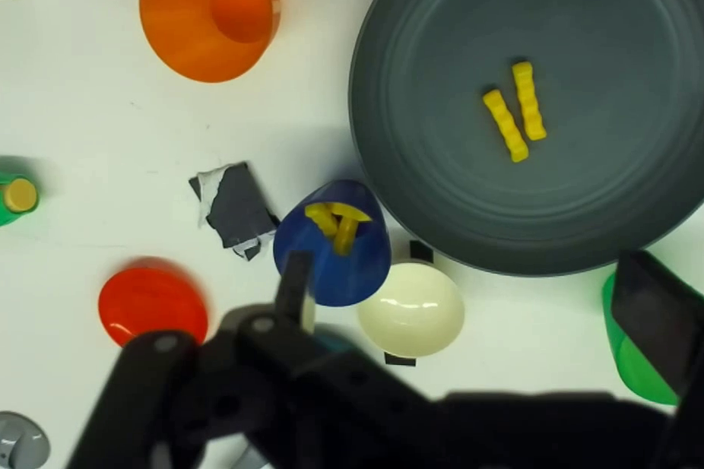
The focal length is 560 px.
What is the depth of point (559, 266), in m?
0.393
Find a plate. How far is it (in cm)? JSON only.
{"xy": [610, 74], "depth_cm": 36.7}
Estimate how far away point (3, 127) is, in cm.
44.2
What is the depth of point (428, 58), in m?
0.376
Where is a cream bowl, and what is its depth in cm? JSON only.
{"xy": [413, 316], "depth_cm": 43.5}
